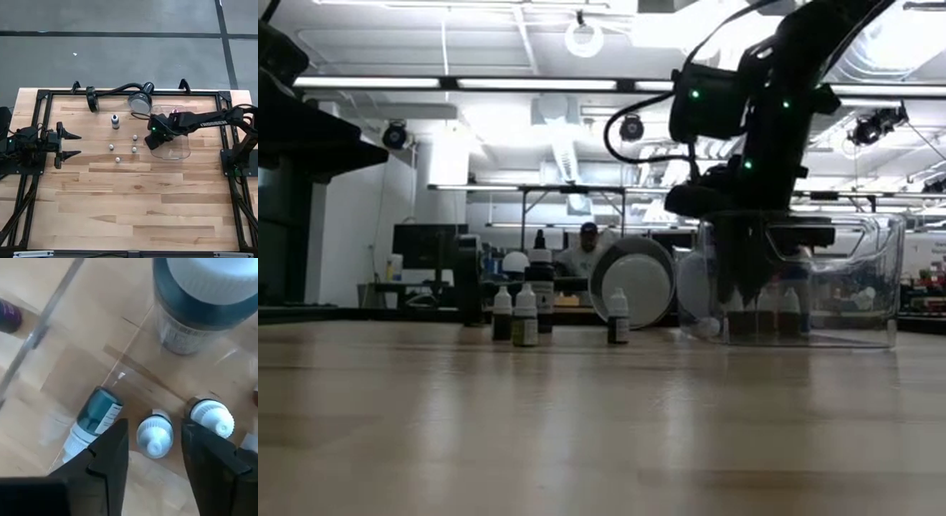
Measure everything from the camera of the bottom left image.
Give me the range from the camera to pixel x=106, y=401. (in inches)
5in

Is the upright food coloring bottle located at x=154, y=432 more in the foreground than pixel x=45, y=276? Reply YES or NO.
YES

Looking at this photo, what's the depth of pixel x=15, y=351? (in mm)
153mm

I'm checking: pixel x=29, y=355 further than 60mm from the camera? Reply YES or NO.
YES

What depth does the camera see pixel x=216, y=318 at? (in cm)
6cm

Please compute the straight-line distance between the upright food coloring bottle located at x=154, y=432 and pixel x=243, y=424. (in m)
0.07m

